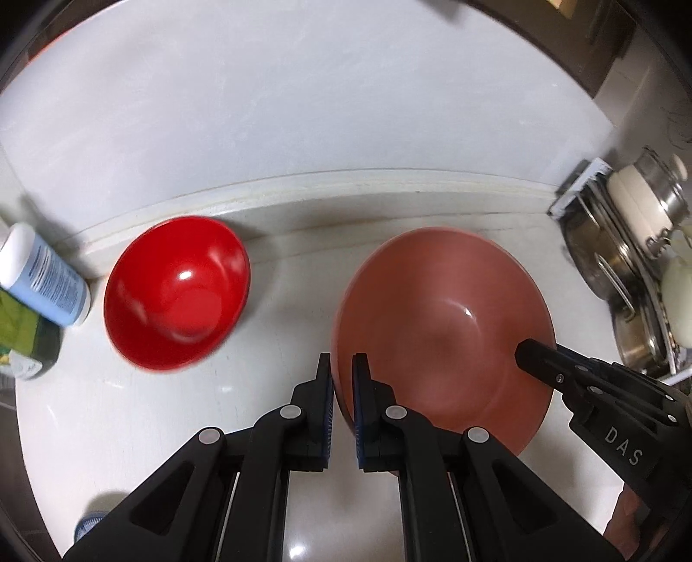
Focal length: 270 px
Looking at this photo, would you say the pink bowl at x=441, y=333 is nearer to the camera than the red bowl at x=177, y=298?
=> Yes
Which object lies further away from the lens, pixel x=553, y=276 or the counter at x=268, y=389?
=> Pixel x=553, y=276
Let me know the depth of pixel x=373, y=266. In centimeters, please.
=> Roughly 12.4 cm
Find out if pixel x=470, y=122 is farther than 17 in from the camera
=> No
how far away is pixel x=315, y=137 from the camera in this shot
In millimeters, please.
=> Roughly 189 mm
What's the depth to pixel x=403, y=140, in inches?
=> Roughly 8.4 in
